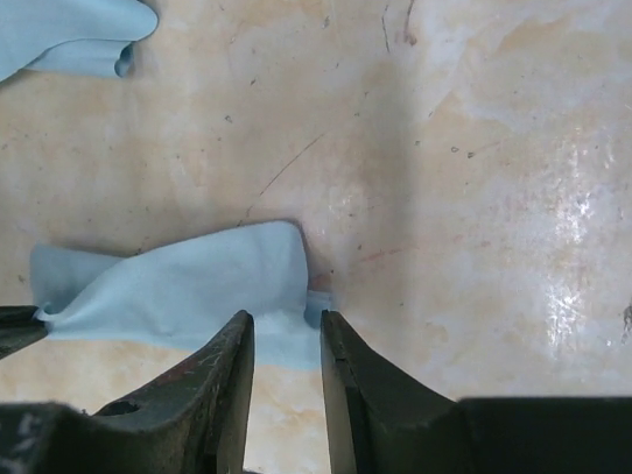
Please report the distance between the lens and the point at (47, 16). It's 18.5 cm away.
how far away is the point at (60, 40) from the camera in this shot I'd estimate 18.0 cm.
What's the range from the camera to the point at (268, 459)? About 20.0 cm.
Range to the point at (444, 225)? Roughly 16.5 cm from the viewpoint.
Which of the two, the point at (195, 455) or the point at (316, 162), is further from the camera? The point at (316, 162) is more distant.
